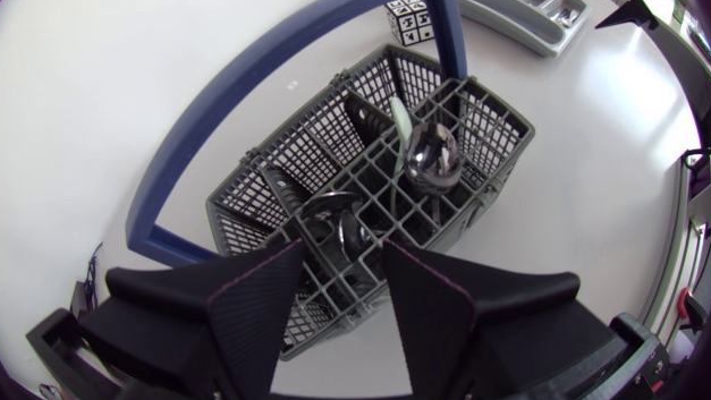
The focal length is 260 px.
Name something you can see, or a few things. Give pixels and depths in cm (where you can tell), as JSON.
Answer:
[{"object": "dark utensil", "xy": [330, 215], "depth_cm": 15.7}, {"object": "basket", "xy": [490, 132]}]

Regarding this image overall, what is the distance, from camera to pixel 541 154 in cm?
23.4

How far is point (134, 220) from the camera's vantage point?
0.266ft

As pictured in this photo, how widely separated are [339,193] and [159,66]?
1.901 ft

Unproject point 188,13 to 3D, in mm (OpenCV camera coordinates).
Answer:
(-369, -411, 366)

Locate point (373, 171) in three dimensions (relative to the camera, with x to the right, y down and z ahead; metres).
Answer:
(0.011, -0.018, 0.159)

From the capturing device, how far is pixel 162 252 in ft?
0.327

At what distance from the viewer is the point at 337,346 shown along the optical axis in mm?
236

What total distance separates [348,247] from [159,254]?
103 millimetres

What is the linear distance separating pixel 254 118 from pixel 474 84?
36.0 cm

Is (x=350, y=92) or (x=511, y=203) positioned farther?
(x=511, y=203)

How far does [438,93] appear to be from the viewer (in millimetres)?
158

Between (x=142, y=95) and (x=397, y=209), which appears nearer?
(x=397, y=209)

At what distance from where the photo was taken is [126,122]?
410 millimetres

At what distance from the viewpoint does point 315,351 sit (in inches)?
9.41

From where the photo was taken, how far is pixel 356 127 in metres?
0.229

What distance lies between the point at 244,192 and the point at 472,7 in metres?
0.425

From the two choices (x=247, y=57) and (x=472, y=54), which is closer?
(x=247, y=57)
